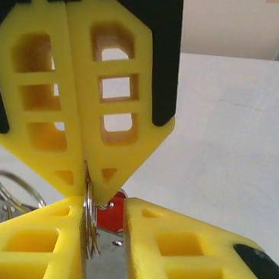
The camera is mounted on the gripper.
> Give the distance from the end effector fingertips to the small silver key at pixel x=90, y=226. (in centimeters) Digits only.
0.9
